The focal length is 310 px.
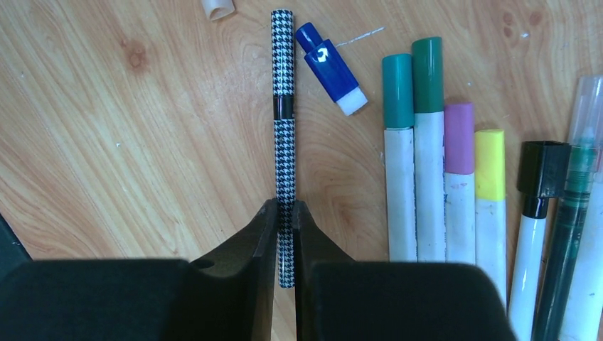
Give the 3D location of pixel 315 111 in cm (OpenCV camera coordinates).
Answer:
(0.8, -2.6, 14.2)

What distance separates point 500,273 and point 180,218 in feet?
0.517

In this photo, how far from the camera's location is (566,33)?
0.415ft

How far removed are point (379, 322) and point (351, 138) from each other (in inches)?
4.65

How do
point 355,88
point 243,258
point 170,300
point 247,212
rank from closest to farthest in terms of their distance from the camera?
point 170,300 → point 243,258 → point 355,88 → point 247,212

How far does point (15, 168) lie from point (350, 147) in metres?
0.176

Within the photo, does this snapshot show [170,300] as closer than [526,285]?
Yes

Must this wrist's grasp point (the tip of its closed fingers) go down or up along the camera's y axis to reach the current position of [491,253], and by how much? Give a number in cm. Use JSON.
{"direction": "down", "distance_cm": 1.9}

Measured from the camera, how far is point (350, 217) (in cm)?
15.1

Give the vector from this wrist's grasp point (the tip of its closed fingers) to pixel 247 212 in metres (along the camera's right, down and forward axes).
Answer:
(-0.020, 0.003, 0.006)

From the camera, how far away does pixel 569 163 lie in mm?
132

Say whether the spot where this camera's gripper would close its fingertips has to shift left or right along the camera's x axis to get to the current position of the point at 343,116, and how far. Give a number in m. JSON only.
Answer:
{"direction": "right", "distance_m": 0.026}

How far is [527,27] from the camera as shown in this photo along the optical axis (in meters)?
0.127

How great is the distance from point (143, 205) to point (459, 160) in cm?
15.5

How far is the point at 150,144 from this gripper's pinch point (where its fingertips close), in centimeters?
7.5

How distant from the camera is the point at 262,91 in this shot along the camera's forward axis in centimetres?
14.2

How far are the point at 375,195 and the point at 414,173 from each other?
0.069ft

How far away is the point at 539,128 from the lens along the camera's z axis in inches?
5.32

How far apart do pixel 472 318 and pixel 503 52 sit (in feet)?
0.454

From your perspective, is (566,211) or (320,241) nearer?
(320,241)

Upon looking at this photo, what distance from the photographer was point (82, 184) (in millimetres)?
160

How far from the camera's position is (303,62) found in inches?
5.43

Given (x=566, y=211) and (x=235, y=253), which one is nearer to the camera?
(x=235, y=253)

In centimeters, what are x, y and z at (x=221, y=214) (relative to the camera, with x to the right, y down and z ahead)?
(-4.0, 2.4, 15.7)

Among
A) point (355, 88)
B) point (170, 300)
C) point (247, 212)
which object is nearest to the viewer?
point (170, 300)

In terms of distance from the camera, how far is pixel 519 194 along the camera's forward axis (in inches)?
5.58

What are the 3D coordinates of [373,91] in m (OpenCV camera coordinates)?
(0.034, -0.035, 0.138)
